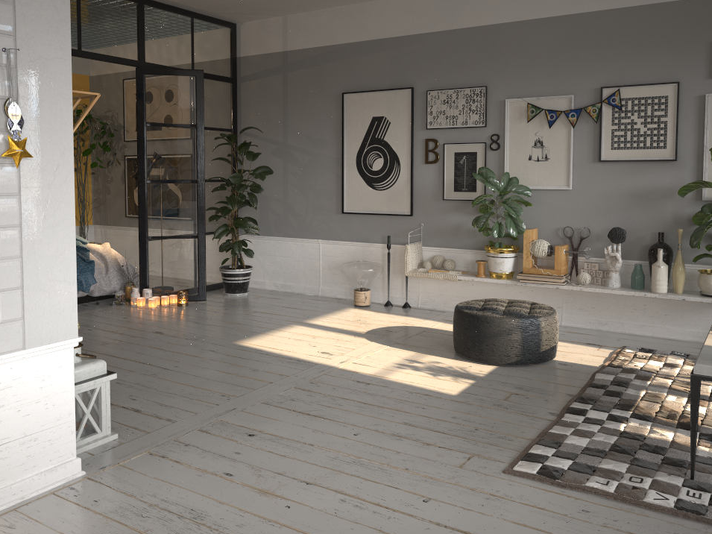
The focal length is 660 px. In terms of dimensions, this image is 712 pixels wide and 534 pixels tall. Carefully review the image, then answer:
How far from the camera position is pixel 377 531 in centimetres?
245

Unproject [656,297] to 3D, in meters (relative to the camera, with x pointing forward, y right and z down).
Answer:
(5.03, 2.27, 0.23)

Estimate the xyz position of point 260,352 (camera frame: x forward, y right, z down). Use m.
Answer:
(4.82, -0.69, 0.61)

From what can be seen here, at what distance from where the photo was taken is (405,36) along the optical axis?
621cm

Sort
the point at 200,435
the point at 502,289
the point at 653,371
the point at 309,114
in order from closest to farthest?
the point at 200,435 < the point at 653,371 < the point at 502,289 < the point at 309,114

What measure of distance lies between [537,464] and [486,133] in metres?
3.62

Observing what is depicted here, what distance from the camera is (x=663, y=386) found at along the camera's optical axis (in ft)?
13.1

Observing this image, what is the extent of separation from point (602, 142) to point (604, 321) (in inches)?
58.4

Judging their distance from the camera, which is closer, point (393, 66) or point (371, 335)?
point (371, 335)

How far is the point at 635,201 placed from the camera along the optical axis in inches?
209

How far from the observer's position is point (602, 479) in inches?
110

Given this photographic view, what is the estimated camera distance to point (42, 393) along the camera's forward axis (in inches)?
106

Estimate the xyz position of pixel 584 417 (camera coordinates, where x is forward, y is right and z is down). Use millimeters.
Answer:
(3525, 1195, 780)

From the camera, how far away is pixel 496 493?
2727 millimetres

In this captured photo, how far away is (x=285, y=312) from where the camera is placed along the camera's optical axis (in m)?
6.21

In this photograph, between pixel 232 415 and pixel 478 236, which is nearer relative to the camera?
pixel 232 415

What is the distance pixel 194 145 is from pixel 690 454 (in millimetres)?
5122

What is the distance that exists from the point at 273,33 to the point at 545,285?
397cm

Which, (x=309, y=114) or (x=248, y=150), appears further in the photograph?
(x=248, y=150)

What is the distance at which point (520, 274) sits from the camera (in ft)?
18.3

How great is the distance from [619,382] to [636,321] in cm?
154

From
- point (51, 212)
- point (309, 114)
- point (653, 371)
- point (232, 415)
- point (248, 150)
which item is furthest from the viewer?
point (248, 150)

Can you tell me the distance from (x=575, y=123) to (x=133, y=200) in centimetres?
565
